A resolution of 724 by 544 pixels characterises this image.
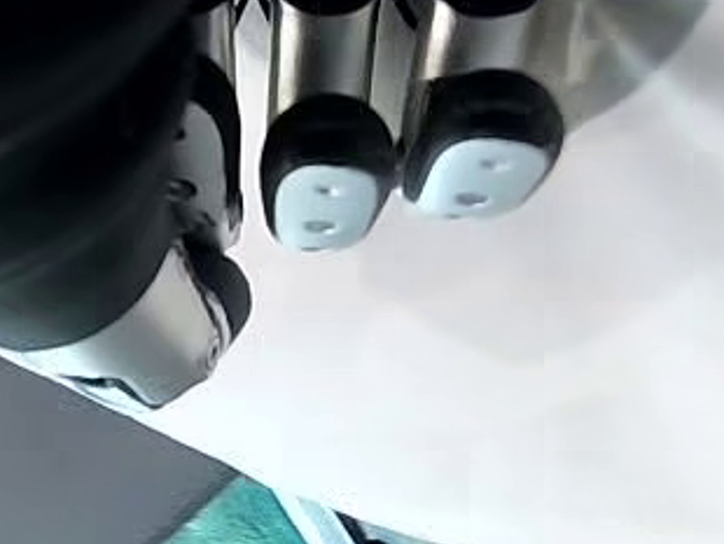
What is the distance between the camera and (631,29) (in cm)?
14.2

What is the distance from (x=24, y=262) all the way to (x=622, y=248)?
14.5 cm

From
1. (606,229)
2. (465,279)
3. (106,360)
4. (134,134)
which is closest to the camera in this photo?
(134,134)

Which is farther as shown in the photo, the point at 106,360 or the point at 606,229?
the point at 606,229

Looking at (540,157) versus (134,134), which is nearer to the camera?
(134,134)

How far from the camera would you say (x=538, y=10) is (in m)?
0.101

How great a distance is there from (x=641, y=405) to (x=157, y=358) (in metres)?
0.156

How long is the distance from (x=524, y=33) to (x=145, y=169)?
56mm

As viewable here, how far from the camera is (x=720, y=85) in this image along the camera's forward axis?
5.58 inches

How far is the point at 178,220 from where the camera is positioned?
10.2cm

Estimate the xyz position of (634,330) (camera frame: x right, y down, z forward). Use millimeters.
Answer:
(66, 15, 192)

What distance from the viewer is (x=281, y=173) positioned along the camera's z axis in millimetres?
103

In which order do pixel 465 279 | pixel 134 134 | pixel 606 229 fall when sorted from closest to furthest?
pixel 134 134 → pixel 606 229 → pixel 465 279

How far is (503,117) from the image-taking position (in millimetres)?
101

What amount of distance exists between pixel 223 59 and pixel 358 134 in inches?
0.88

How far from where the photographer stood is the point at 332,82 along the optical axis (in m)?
0.106

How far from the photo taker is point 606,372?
0.682 feet

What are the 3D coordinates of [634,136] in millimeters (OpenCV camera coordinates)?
(53, -27, 156)

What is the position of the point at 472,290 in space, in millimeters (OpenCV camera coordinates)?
(31, 6, 213)

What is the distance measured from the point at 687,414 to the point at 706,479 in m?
0.027

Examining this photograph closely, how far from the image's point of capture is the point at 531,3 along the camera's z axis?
3.79 inches

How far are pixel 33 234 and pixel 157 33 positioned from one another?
0.072 ft
